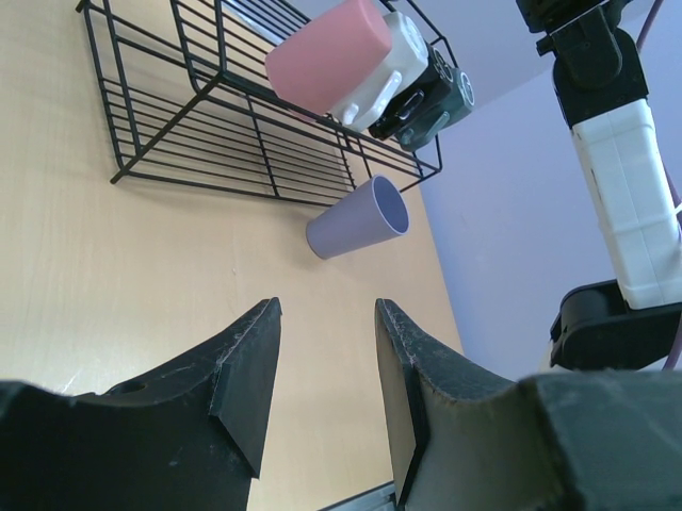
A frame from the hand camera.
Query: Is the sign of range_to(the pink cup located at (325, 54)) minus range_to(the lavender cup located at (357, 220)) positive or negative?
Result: negative
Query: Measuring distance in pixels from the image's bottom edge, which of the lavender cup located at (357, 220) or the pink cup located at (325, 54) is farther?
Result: the pink cup
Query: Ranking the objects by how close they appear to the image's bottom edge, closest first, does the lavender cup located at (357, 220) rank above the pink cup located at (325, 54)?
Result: yes
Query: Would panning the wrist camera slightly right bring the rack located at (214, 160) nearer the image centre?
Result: no
